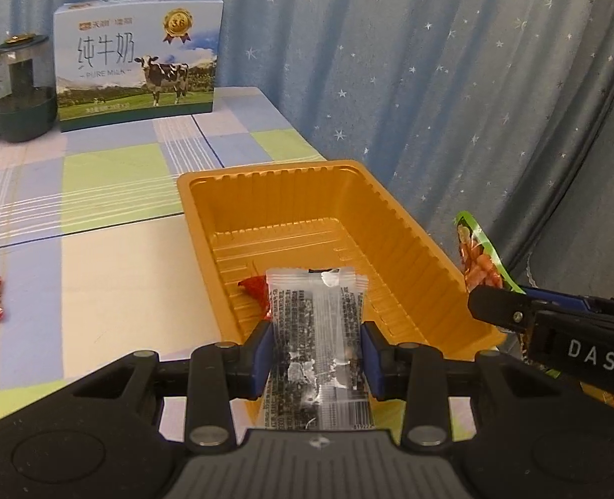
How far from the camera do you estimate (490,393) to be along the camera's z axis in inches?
2.87

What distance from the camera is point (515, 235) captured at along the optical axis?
1197 mm

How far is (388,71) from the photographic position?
2.628 feet

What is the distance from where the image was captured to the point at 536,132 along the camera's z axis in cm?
86.7

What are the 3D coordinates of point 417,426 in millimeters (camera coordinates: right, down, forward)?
(21, 34, 63)

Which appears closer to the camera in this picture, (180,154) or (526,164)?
(180,154)

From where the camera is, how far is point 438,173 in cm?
108.5

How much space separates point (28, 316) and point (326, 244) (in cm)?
32.0

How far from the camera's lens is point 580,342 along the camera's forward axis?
96 mm

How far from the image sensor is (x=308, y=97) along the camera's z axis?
32.71 inches

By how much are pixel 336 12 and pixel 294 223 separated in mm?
560

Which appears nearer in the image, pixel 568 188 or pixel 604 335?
pixel 604 335

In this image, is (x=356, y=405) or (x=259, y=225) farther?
(x=259, y=225)

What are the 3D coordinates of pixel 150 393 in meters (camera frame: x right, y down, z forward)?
(-0.038, 0.035, 0.080)

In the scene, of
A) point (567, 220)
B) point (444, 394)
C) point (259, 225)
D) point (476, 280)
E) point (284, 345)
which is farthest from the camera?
point (567, 220)

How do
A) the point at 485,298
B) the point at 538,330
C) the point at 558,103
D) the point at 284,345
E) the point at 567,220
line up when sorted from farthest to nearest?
the point at 567,220, the point at 558,103, the point at 485,298, the point at 284,345, the point at 538,330

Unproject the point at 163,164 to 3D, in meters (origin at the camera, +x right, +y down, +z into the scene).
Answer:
(-0.195, -0.114, 0.470)

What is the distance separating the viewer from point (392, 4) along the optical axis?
0.685 meters

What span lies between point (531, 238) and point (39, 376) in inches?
55.76

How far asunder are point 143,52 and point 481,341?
0.585 m

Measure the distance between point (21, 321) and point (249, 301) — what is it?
221 mm

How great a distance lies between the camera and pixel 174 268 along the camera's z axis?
0.348m
